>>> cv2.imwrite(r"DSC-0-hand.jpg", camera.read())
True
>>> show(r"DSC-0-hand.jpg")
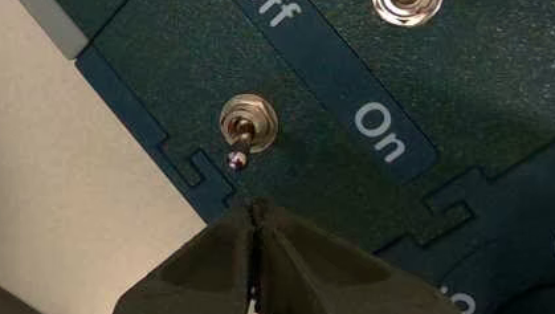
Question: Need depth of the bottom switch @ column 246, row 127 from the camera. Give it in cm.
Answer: 16.2 centimetres

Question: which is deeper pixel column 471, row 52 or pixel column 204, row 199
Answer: Pixel column 204, row 199

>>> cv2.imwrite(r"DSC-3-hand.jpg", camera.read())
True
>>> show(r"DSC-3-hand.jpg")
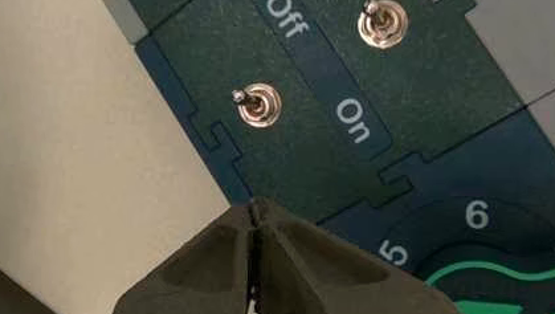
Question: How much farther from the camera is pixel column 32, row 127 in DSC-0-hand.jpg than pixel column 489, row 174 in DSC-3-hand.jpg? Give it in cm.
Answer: 6.8 centimetres

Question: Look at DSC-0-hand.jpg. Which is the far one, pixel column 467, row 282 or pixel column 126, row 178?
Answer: Pixel column 126, row 178

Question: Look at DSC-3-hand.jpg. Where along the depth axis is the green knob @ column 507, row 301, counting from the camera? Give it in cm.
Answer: 19.1 centimetres

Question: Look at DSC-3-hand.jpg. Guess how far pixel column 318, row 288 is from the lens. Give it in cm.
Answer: 9.0 centimetres

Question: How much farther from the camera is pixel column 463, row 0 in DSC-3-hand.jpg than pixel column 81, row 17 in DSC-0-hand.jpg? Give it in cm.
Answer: 3.0 centimetres

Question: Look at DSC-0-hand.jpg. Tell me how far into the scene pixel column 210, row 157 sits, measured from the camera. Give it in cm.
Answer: 17.0 centimetres

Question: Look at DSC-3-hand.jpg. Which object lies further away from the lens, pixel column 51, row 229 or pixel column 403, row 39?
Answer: Pixel column 51, row 229

